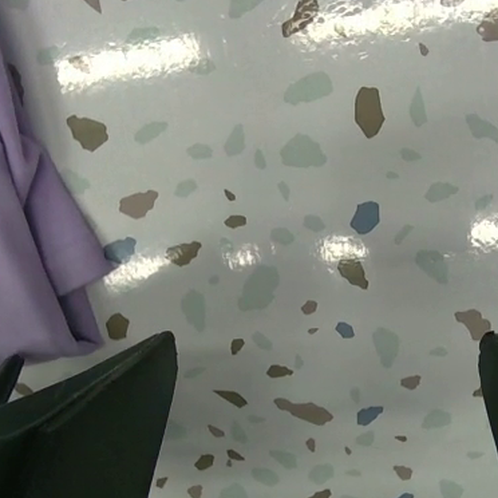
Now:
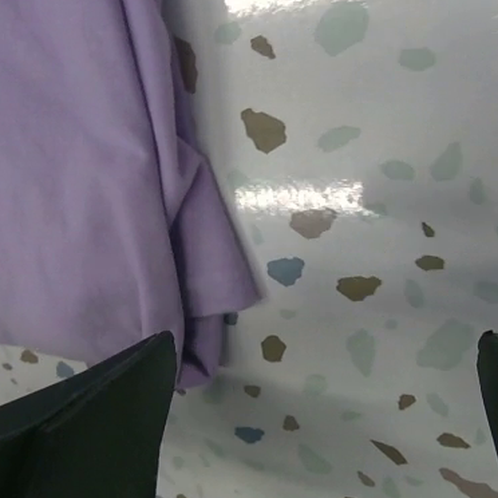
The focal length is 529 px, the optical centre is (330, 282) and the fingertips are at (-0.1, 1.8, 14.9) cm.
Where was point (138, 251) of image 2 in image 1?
[1, 235]
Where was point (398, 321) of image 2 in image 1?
[219, 276]
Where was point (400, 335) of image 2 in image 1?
[222, 287]
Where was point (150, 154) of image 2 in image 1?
out of view
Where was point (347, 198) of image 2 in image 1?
[164, 180]
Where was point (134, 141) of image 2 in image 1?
out of view
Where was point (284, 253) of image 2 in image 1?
[118, 235]
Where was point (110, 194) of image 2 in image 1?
out of view
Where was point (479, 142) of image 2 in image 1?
[255, 122]
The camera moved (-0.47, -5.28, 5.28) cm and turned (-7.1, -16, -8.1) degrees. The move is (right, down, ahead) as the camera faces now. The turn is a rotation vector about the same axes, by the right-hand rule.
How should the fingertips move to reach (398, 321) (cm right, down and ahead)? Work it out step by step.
In image 1: (219, 276)
Lens distortion: small
Corrected for the turn = (219, 276) rotated by (7.1, 16, 8.1) degrees = (374, 205)
Shift in y = 205 − 321 = -116 px
Pixels from centre = 205 − 282 = -77 px
Depth = (focal length × move down − pixels from centre × move ahead) / shift = (529 × (-5.28) − (-77) × 5.28) / (-116) = (-2793.12 − (-406.56)) / (-116) = -2386.56 / (-116) = 20.6 cm
Right of the camera = (x − centre x) × depth / focal length = (398 − 330) × 20.6 / 529 = 2.6 cm
Down from the camera = (y − centre y) × depth / focal length = (321 − 282) × 20.6 / 529 = 1.5 cm
Offset = (right, down, depth) − fingertips = (2.6, 1.5, 20.6) − (-0.1, 1.8, 14.9) = (2.7, -0.3, 5.7) cm
If I closed now, would that point be between the fingertips? no
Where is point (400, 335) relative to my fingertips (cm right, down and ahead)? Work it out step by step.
In image 1: (222, 287)
Lens distortion: small
Corrected for the turn = (222, 287) rotated by (7.1, 16, 8.1) degrees = (376, 217)
Shift in y = 217 − 335 = -118 px
Pixels from centre = 217 − 282 = -65 px
Depth = (focal length × move down − pixels from centre × move ahead) / shift = (529 × (-5.28) − (-65) × 5.28) / (-118) = (-2793.12 − (-343.2)) / (-118) = -2449.92 / (-118) = 20.8 cm
Right of the camera = (x − centre x) × depth / focal length = (400 − 330) × 20.8 / 529 = 2.8 cm
Down from the camera = (y − centre y) × depth / focal length = (335 − 282) × 20.8 / 529 = 2.1 cm
Offset = (right, down, depth) − fingertips = (2.8, 2.1, 20.8) − (-0.1, 1.8, 14.9) = (2.9, 0.3, 5.9) cm
If I closed now, would that point be between the fingertips? no
